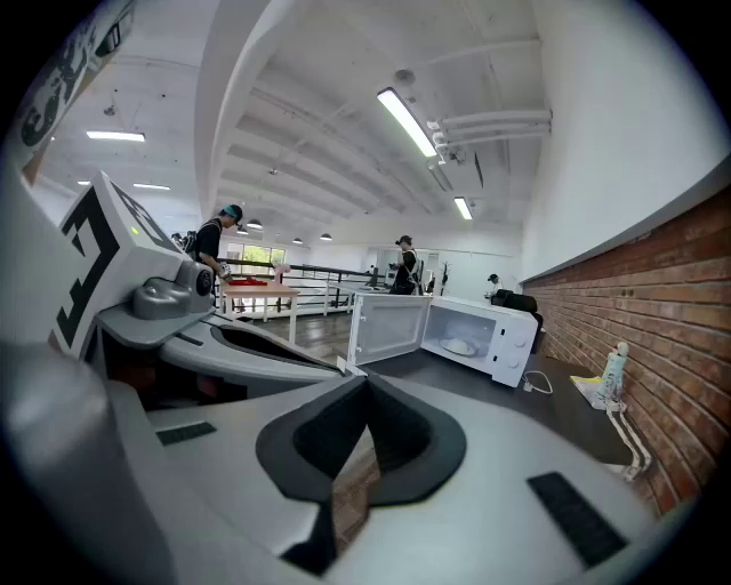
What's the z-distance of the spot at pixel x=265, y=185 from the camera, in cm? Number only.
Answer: 397.7
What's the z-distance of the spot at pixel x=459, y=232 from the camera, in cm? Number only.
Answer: 460.8
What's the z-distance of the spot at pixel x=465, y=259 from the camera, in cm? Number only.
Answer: 454.3
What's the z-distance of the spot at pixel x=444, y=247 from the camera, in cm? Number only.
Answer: 489.8
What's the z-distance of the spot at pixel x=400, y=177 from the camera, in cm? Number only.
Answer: 363.6
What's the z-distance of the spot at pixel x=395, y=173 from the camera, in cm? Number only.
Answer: 348.4
